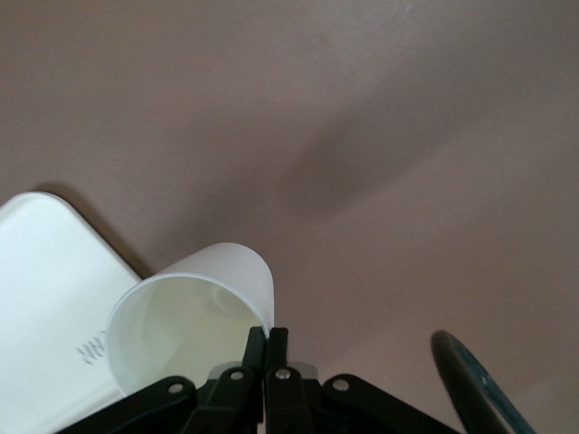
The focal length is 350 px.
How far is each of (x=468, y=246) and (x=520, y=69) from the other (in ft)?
0.516

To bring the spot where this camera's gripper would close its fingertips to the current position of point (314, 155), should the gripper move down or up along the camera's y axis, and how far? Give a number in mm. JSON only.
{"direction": "up", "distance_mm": 114}

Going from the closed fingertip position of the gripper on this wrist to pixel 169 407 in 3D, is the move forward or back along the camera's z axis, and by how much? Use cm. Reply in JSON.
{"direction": "back", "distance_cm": 6.3}

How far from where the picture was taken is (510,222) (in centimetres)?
32.4

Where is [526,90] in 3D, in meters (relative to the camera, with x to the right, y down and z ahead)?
(0.194, -0.105, 0.285)

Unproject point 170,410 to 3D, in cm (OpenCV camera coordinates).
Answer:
(-3.5, 5.6, 10.1)

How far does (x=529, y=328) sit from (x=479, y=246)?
118 millimetres

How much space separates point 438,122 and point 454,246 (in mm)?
118

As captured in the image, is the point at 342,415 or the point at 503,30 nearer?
the point at 342,415

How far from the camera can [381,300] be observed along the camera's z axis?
1.157ft

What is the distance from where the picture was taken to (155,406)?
0.100 metres

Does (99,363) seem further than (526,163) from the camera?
Yes

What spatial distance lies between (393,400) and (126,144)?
0.946ft

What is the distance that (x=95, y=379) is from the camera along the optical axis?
1.252 ft

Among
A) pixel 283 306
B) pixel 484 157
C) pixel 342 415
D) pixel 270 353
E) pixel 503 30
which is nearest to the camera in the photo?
pixel 342 415

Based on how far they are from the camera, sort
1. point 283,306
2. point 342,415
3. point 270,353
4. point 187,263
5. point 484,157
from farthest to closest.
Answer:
point 283,306, point 484,157, point 187,263, point 270,353, point 342,415

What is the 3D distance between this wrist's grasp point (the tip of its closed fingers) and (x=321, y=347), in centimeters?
22.7

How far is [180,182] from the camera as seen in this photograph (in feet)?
1.024

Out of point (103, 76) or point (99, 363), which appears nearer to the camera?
point (103, 76)

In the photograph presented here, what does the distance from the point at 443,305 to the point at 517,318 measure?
0.081 m

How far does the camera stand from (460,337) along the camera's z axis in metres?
0.367

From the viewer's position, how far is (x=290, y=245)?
33.3cm

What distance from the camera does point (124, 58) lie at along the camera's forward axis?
0.913 feet

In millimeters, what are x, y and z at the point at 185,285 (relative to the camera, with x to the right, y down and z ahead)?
(-70, 44, 230)

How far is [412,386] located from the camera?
39.0 cm

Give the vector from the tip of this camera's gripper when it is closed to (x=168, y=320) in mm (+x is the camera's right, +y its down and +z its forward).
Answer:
(-62, 1, 43)
